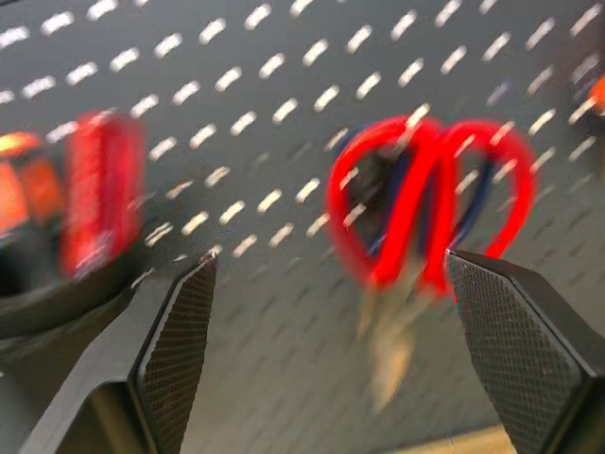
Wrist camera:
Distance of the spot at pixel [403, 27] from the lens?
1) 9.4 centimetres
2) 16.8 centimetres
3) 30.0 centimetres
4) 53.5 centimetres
2) 16.8 centimetres
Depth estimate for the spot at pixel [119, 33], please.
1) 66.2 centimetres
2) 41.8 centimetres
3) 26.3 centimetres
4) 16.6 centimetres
4) 16.6 centimetres
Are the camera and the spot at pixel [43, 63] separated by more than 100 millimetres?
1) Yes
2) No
1) Yes
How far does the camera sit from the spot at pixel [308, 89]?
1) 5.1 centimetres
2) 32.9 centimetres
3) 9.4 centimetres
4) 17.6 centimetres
4) 17.6 centimetres
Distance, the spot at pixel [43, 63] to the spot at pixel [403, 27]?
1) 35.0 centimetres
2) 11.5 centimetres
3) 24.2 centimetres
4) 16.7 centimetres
4) 16.7 centimetres
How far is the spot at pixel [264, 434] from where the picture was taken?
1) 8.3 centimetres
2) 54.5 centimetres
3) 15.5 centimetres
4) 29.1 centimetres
4) 29.1 centimetres
